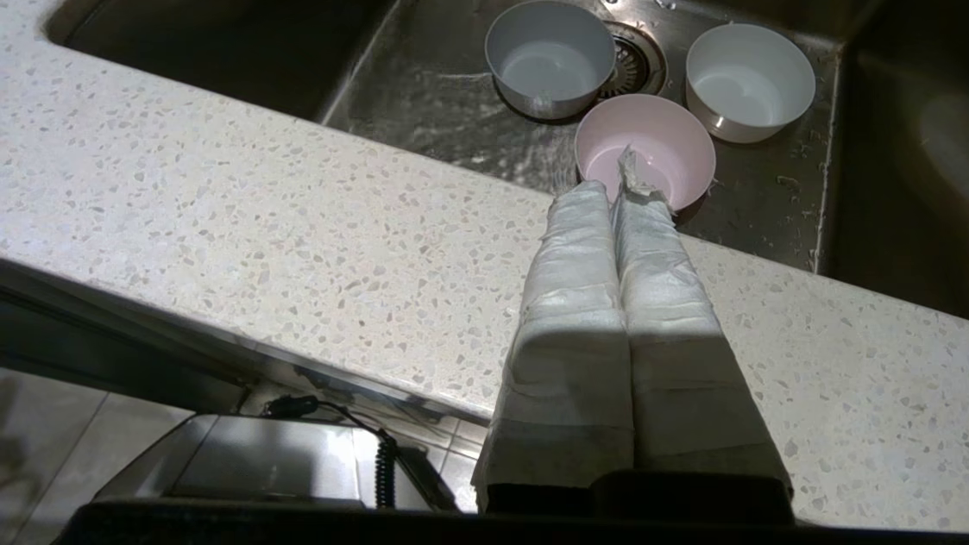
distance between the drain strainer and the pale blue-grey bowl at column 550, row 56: 0.09 meters
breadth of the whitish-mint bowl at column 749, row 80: 0.12 meters
